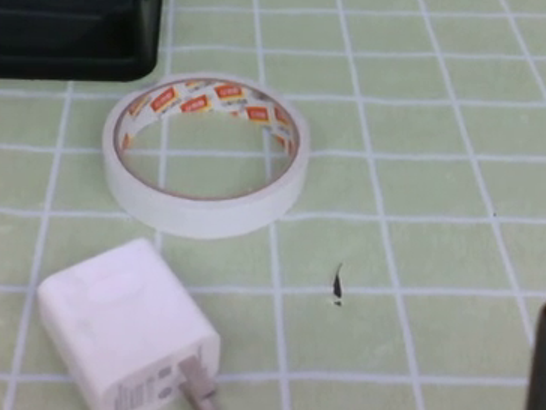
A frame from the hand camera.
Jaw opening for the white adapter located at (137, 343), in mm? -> I'd estimate 51mm.
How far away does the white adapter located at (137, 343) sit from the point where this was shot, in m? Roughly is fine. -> About 0.33m.
